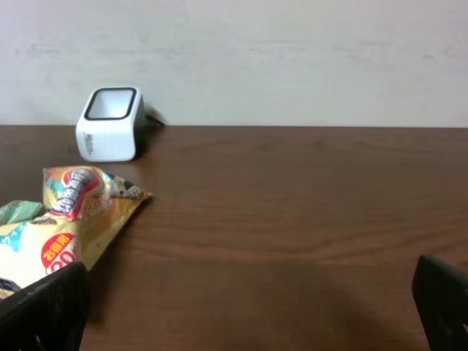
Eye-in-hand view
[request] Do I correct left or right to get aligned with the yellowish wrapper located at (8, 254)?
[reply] left
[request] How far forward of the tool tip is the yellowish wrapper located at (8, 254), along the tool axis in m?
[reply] 0.109
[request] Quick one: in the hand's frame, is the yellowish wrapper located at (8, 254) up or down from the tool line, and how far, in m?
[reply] down 0.076
